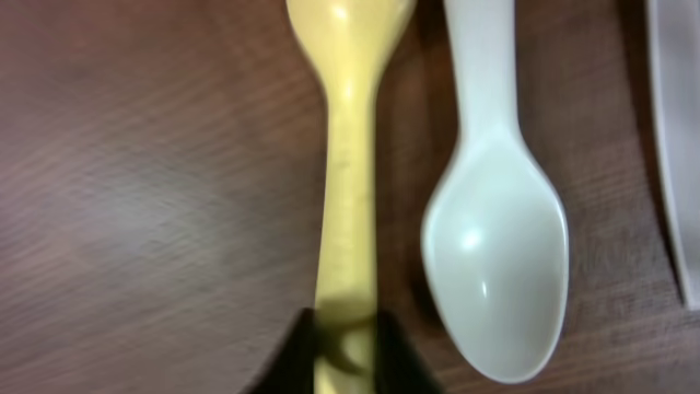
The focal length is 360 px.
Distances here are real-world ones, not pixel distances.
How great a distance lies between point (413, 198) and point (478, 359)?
0.04 metres

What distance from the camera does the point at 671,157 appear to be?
82 millimetres

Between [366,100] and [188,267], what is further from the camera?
[188,267]

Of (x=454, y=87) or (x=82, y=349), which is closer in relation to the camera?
(x=454, y=87)

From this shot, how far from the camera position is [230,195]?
4.07 inches

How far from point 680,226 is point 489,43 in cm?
6.4

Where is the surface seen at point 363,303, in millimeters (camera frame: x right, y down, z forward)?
(4, 27, 89)

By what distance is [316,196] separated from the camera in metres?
0.10

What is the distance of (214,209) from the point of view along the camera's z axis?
10.5 centimetres

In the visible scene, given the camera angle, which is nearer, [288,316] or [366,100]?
[366,100]

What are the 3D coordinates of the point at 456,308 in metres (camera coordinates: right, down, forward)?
(0.029, 0.029, 0.092)

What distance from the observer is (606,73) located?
83 mm

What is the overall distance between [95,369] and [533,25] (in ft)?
0.55

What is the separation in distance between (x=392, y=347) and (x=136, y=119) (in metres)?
0.10

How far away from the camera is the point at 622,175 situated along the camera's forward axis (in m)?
0.09

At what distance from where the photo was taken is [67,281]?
0.385 feet

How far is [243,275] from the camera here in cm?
10.6

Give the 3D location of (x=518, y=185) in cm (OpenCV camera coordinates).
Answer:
(3.9, -0.2, 7.9)

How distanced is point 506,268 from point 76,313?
136 millimetres

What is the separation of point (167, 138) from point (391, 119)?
0.07m

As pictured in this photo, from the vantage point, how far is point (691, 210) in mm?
83
